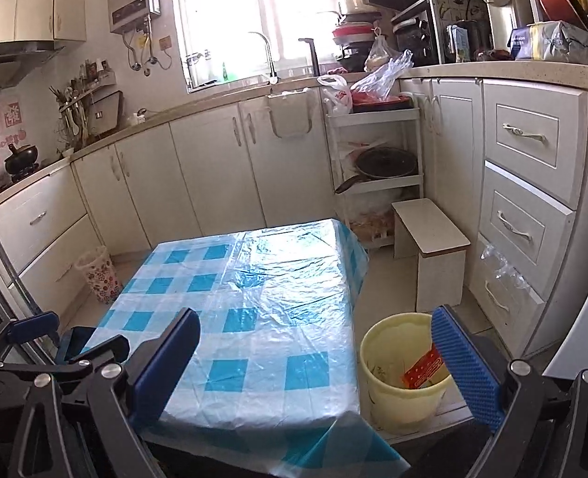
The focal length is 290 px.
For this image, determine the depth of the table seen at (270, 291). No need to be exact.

roughly 49 centimeters

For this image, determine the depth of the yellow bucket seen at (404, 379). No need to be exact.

roughly 59 centimeters

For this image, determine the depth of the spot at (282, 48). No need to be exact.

roughly 154 centimeters

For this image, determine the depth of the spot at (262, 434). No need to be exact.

roughly 27 centimeters

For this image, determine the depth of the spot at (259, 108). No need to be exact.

roughly 117 centimeters

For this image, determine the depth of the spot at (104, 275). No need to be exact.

roughly 122 centimeters

